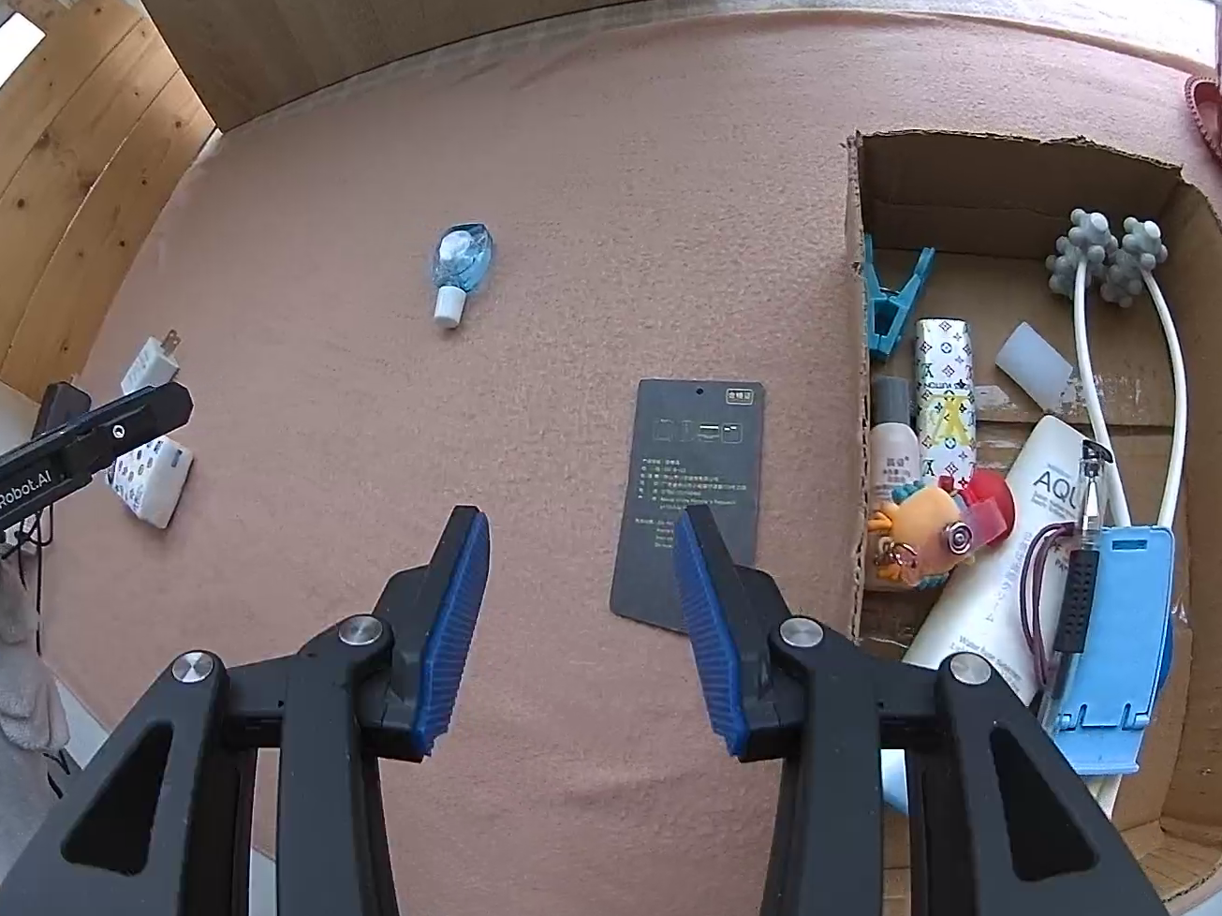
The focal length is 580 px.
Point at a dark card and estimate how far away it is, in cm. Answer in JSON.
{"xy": [698, 435], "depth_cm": 21.5}
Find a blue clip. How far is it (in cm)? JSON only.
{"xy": [885, 308], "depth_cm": 19.2}
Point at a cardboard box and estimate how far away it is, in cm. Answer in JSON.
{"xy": [994, 202], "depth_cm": 18.0}
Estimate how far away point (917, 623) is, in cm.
15.4
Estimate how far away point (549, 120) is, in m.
0.332
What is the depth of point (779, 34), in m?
0.310
